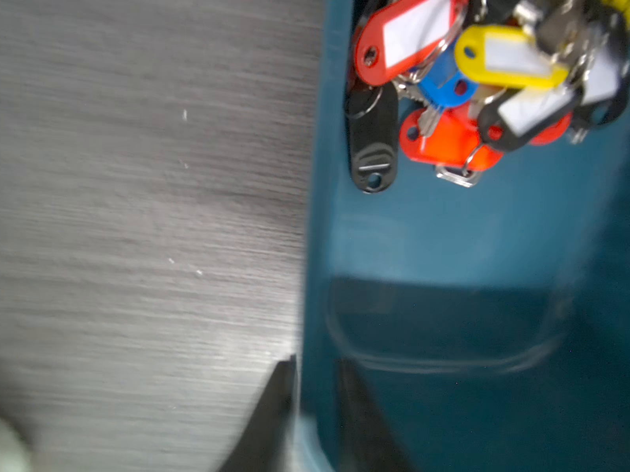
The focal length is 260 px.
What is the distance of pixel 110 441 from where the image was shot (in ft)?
0.512

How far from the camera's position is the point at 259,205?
129 mm

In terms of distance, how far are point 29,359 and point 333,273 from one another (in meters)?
0.169

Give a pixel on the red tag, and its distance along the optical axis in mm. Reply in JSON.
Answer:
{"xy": [404, 38], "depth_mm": 93}

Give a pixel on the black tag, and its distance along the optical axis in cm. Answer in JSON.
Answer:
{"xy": [373, 138], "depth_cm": 10.8}

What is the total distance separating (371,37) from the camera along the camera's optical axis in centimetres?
9.2

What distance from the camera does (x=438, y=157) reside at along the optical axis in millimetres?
117

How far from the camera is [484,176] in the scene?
0.423 feet

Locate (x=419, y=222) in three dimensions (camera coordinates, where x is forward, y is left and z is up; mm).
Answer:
(132, -52, 6)

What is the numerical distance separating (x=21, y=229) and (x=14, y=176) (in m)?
0.024

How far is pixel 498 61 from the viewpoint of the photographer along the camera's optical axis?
0.330ft

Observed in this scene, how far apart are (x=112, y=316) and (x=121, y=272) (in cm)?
2.5

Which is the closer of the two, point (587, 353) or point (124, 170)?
point (124, 170)

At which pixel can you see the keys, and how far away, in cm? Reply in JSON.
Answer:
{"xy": [457, 82], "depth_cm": 10.3}

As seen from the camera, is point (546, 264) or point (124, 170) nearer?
point (124, 170)

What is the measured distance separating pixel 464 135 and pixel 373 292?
79mm

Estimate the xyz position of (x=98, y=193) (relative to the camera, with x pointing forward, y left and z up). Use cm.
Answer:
(12.2, 10.3, 1.9)

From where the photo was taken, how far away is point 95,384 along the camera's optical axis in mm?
146

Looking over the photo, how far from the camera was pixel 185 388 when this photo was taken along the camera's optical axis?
0.496 ft
